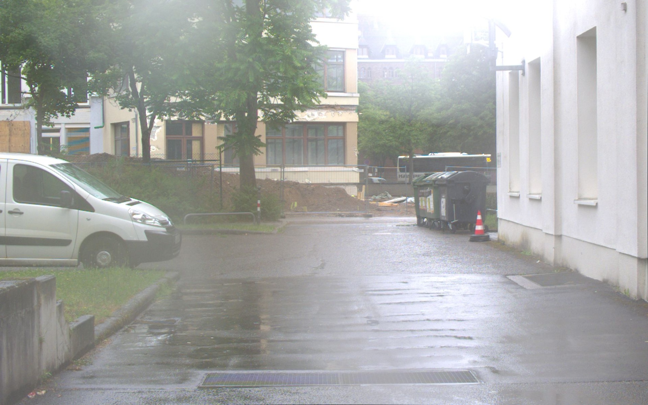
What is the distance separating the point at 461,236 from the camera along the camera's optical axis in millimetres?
25752

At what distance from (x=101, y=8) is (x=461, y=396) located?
2807cm

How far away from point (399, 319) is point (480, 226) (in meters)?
15.7

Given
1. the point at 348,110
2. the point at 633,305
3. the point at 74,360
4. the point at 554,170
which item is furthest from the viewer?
the point at 348,110

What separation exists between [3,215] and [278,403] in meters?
10.2

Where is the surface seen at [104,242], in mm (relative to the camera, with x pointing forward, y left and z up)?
(17147, 3230, -651)

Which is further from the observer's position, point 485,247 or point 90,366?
point 485,247

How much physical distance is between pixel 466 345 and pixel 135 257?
7776mm

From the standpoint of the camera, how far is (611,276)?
1480 cm

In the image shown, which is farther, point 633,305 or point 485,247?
point 485,247

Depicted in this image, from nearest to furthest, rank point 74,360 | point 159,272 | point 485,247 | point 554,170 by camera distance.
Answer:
point 74,360 → point 159,272 → point 554,170 → point 485,247

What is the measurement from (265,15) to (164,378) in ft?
88.9

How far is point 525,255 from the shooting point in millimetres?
20100

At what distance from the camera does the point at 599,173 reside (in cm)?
1597

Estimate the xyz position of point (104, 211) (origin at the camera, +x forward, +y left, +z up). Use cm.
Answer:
(1711, 322, -20)

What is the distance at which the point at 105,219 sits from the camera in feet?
56.2

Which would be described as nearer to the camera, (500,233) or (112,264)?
(112,264)

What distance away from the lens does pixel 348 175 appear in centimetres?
6631

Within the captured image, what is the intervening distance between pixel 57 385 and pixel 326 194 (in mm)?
45457

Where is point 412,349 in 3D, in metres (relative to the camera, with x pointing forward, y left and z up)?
(10.45, -0.82, -1.35)

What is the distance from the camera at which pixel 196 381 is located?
8.90 metres

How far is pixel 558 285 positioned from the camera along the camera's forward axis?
15084 mm

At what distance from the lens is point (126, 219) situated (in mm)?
17115
